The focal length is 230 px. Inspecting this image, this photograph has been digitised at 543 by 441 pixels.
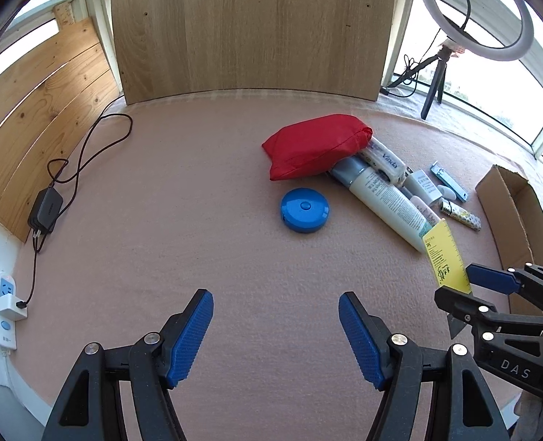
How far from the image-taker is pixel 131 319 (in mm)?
175

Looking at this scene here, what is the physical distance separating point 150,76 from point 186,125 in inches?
7.48

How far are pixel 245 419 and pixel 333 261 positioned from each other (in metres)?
0.17

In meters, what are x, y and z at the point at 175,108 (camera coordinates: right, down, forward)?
(-0.182, -0.214, 0.363)

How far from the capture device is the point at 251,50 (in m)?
0.33

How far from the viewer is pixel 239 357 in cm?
16.4

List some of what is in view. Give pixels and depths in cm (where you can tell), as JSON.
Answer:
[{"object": "wall socket strip", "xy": [3, 308]}, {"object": "ring light tripod", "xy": [436, 77]}, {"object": "power adapter", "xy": [45, 210]}, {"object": "card", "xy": [446, 259], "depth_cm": 14.1}]

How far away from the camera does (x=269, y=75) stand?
36.8 cm

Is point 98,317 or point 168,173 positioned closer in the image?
point 98,317

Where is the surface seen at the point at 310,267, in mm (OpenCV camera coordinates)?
(37, 44, 207)

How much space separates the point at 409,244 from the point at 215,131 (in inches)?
11.89

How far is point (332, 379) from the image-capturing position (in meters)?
0.15

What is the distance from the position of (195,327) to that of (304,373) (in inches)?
4.76

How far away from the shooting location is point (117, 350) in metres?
0.06

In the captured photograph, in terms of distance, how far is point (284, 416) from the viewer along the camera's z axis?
0.14 meters

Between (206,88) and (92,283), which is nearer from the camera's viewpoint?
(92,283)

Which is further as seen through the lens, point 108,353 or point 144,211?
point 144,211

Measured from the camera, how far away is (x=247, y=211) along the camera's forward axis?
0.24 meters
